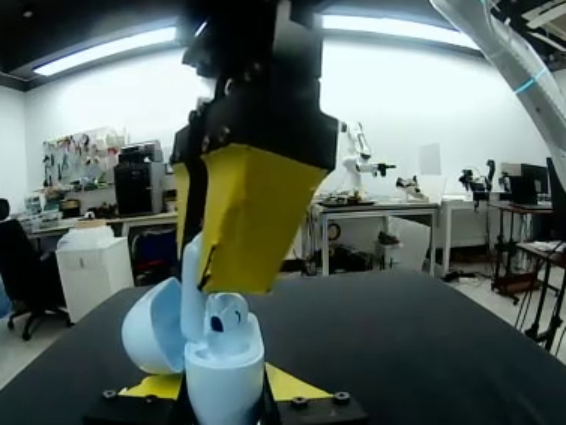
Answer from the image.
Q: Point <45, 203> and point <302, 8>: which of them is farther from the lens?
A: point <45, 203>
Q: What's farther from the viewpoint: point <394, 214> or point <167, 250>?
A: point <167, 250>
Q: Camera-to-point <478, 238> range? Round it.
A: 11 ft
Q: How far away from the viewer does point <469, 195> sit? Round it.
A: 9 ft
